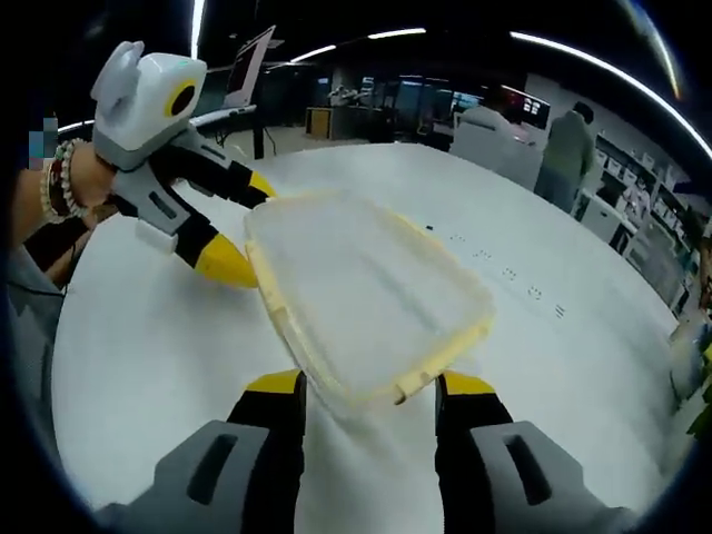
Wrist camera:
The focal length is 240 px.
Of pixel column 379, row 149 and pixel column 263, row 269, which one is farther from the camera?
Pixel column 379, row 149
What's the range from the camera to pixel column 467, row 101?
Around 3.230 m
Need to know if pixel column 412, row 76 is further from the camera than pixel column 305, row 125. Yes or no?
No
Which of pixel column 506, row 297 and pixel column 241, row 453 is at the front, depth-wise?
Pixel column 241, row 453
how far is pixel column 241, row 453 from pixel column 467, row 101 in real life
Around 4.908 m
